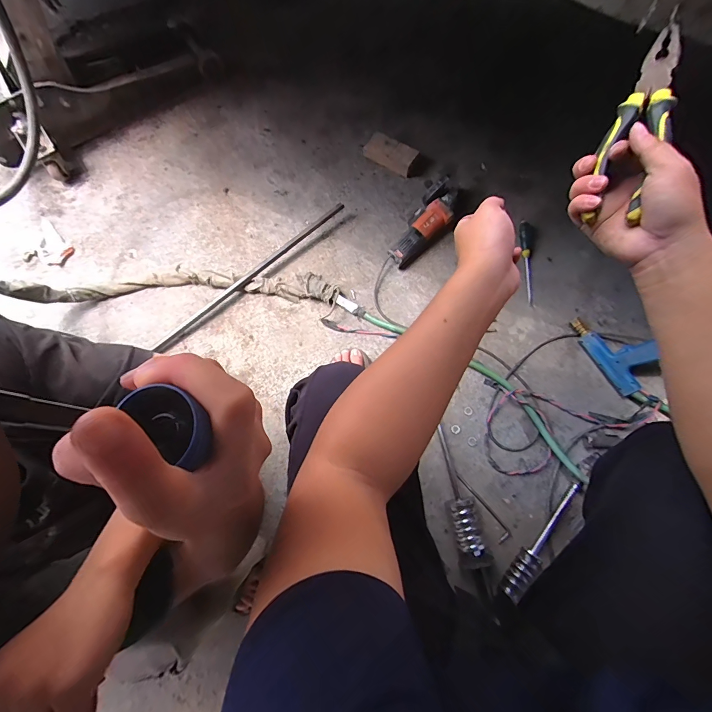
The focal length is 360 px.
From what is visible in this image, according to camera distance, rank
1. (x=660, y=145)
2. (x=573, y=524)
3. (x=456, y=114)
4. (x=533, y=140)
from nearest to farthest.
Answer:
(x=660, y=145), (x=573, y=524), (x=533, y=140), (x=456, y=114)

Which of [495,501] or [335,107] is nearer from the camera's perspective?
[495,501]

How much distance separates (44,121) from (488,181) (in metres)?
1.361

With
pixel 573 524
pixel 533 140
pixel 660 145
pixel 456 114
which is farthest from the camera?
pixel 456 114

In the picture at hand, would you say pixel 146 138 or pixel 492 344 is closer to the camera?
pixel 492 344

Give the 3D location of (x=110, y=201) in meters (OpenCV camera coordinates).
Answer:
(-0.765, -0.484, 1.134)

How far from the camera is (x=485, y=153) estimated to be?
3.692 feet

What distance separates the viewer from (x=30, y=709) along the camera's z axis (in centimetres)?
24.0

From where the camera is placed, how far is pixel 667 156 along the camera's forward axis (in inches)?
12.89

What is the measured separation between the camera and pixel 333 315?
983mm

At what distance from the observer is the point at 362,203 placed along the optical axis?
3.648 feet

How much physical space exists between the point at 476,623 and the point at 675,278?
0.441 meters

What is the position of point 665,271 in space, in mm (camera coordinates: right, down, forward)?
(295, -80, 345)

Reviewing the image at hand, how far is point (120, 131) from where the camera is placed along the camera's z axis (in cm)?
122.4

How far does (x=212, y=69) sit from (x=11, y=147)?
65.3cm

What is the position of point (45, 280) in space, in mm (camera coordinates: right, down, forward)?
(-892, -219, 1044)

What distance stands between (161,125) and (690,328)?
1507 millimetres

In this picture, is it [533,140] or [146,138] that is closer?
[533,140]

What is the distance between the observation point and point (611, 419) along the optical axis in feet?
2.841

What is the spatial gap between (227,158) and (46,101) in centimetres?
51.6

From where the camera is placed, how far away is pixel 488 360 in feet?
3.063

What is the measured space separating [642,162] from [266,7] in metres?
1.882

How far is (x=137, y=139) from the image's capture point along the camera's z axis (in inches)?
47.62
